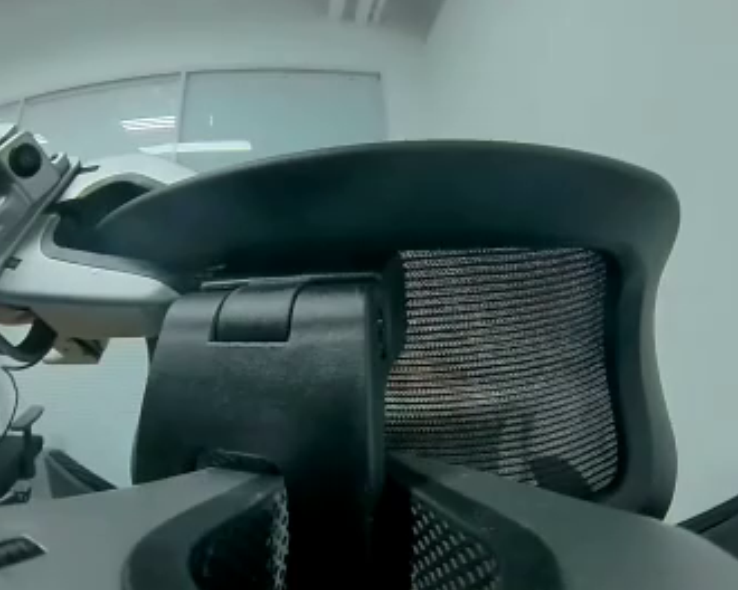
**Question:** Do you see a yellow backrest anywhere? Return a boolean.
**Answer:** false

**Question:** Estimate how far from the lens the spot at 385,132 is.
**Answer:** Estimated at 1.63 m.

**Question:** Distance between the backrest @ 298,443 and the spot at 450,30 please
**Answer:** It's about 1.90 m.

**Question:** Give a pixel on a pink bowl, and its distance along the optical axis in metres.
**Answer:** This photo doesn't show any pink bowl.

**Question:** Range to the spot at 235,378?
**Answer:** 0.08 m.

